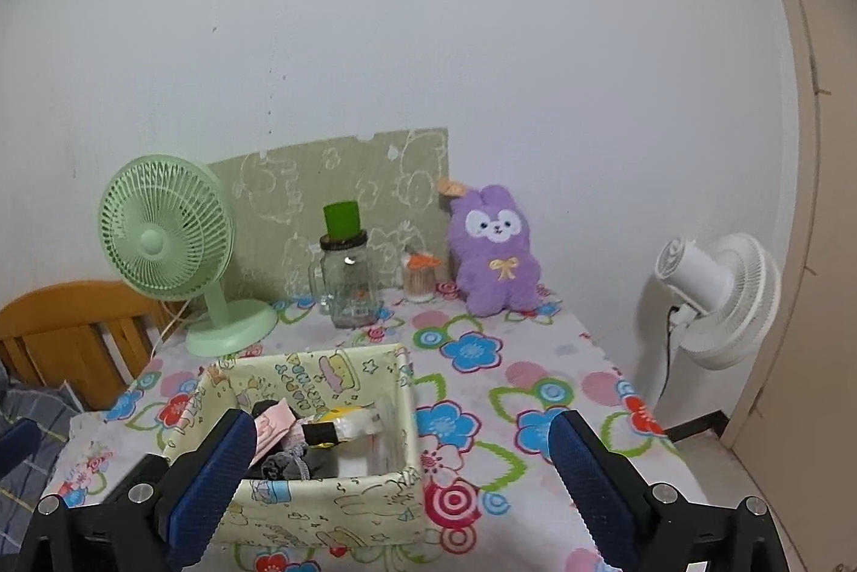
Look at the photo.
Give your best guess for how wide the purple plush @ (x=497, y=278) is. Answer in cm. 11.5 centimetres
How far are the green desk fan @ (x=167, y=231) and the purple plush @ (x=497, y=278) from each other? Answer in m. 0.464 metres
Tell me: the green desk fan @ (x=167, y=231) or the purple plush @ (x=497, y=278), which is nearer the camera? The green desk fan
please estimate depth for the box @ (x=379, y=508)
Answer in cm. 22.0 centimetres
